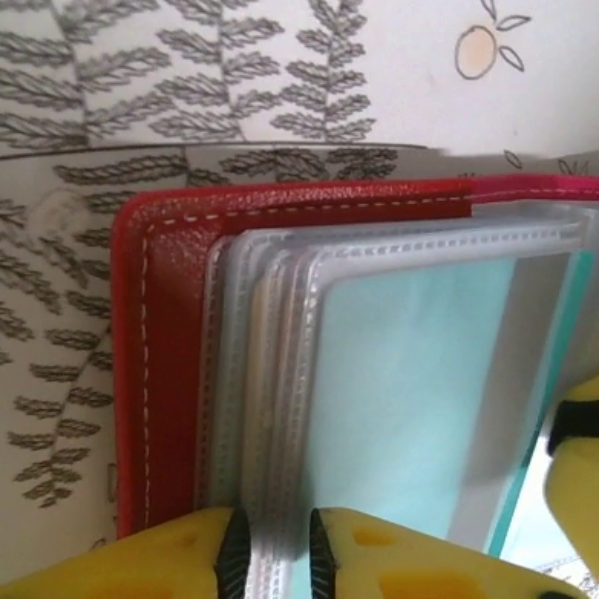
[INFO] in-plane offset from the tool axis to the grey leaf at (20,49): Left 2.8 centimeters, up 7.0 centimeters.
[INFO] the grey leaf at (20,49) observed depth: 6.3 centimeters.
